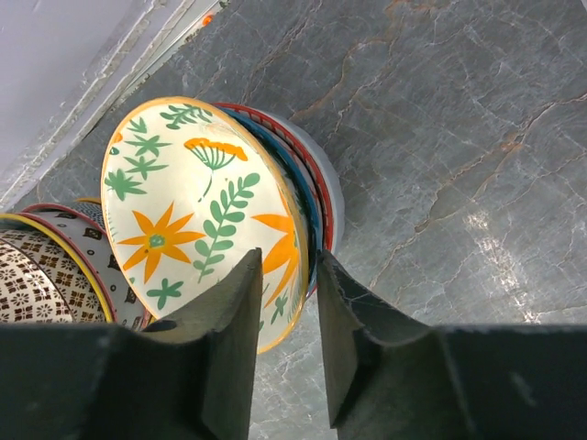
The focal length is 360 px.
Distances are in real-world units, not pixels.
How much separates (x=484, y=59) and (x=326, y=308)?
0.17 meters

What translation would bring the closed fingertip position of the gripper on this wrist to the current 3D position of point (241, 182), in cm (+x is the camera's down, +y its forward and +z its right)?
(-3.7, 3.5, -2.5)

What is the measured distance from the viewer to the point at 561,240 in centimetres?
19.6

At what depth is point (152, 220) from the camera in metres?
0.20

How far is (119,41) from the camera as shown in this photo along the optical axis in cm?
25.6

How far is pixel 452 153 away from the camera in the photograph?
208mm

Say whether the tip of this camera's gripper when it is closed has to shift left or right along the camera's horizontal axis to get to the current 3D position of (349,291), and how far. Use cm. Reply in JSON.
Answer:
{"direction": "right", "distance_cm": 1.7}

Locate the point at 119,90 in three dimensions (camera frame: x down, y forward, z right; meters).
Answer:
(-0.107, 0.289, -0.142)

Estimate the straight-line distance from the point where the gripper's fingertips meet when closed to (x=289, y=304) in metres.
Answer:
0.02

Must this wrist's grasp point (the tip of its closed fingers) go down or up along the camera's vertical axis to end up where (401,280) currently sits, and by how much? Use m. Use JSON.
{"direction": "down", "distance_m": 0.022}

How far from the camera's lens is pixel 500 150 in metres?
0.20

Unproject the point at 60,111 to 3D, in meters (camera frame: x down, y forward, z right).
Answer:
(-0.089, 0.288, -0.189)

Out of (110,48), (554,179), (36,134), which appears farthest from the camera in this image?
(36,134)

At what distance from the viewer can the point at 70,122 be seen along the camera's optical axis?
0.987ft

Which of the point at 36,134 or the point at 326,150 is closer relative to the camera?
the point at 326,150

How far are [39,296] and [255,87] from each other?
0.18 meters

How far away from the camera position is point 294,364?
0.28 metres

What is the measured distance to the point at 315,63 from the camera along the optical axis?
0.23 m

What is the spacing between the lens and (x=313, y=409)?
0.927 ft

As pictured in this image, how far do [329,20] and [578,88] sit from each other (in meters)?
0.14

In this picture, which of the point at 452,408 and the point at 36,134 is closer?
the point at 452,408

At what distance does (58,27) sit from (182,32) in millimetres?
78

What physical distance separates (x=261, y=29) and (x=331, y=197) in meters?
0.14

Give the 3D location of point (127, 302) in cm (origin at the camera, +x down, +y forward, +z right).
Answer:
(5.0, 21.9, -10.2)

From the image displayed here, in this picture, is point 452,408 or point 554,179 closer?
point 452,408

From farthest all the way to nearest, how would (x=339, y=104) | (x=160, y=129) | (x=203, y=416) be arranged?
(x=339, y=104), (x=160, y=129), (x=203, y=416)

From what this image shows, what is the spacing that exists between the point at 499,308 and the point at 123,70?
1.036ft
